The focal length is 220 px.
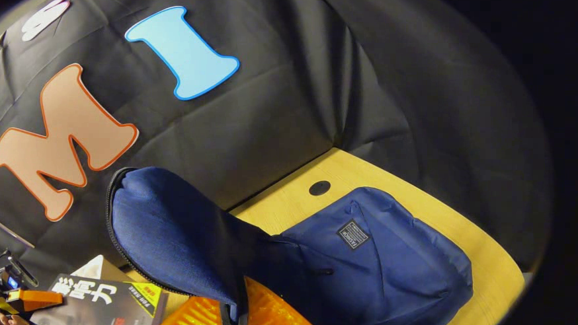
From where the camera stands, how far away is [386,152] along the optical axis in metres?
0.591

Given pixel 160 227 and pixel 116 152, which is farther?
pixel 116 152

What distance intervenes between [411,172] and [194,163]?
58.1 centimetres

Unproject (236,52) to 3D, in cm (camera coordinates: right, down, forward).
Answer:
(-10.1, -29.8, 42.3)

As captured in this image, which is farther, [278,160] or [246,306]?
[278,160]

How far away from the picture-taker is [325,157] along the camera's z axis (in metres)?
0.628

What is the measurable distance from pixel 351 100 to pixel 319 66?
0.137 m

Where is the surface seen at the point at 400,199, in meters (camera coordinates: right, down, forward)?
(0.218, 0.068, 0.360)

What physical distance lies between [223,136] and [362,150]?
40.8 centimetres

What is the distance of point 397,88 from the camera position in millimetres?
520

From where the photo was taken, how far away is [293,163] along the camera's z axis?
1.907 feet

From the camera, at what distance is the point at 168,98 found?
1.272ft

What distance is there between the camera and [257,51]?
44.1 cm

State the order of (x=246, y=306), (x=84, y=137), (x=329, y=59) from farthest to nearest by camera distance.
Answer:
(x=329, y=59) > (x=84, y=137) > (x=246, y=306)

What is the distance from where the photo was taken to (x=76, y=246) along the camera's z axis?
32.2 cm

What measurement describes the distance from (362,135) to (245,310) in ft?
2.013

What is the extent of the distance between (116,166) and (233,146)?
286mm

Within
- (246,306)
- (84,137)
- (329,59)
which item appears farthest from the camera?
(329,59)

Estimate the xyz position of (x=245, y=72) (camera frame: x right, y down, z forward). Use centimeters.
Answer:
(-8.7, -24.0, 44.3)

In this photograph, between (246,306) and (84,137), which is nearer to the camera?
(246,306)

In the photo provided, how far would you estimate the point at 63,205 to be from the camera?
28.2cm

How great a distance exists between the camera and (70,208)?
29.8 cm

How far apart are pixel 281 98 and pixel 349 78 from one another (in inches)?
8.53
